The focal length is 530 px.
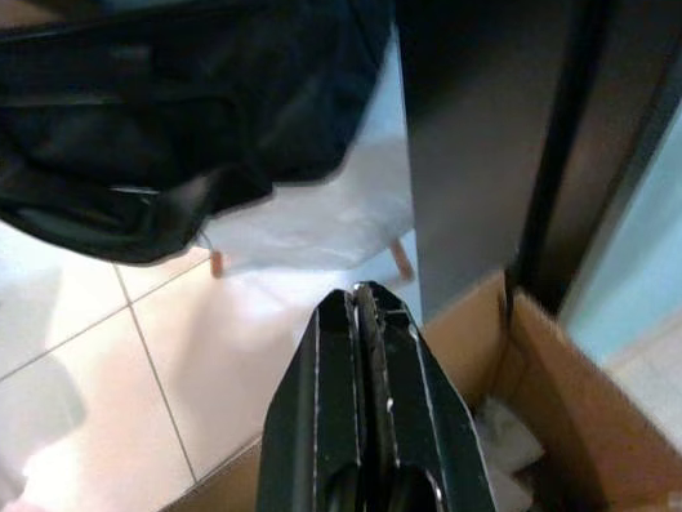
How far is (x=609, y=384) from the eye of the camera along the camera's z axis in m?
0.423

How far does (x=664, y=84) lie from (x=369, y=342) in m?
0.218

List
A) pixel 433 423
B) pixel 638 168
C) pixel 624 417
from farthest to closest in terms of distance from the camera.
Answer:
pixel 624 417, pixel 638 168, pixel 433 423

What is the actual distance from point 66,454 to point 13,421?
14.2 cm

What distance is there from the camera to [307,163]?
501 millimetres

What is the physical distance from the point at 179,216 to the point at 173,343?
0.513 metres

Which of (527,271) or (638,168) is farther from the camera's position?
(527,271)

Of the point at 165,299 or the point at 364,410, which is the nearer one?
the point at 364,410

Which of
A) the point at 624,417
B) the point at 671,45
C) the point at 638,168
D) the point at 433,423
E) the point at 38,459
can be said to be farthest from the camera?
the point at 38,459

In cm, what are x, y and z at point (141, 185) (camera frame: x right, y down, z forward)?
(-19.9, -7.1, 51.4)

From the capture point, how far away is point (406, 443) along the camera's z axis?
66mm

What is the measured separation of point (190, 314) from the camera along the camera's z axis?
0.959m

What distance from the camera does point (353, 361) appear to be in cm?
7.9

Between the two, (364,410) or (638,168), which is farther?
(638,168)

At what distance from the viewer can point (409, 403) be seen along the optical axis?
0.234 feet

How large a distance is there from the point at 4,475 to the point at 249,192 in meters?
0.740

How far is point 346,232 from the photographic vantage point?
711 millimetres

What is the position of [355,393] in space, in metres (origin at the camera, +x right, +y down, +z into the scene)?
(0.002, 0.019, 0.075)

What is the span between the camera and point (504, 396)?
2.163 feet

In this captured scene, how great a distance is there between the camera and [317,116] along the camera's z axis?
0.461 meters

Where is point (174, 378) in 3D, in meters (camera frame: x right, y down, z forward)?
(-0.290, 0.212, 0.905)

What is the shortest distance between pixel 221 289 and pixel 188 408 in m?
0.219

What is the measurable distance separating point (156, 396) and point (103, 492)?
0.164 m
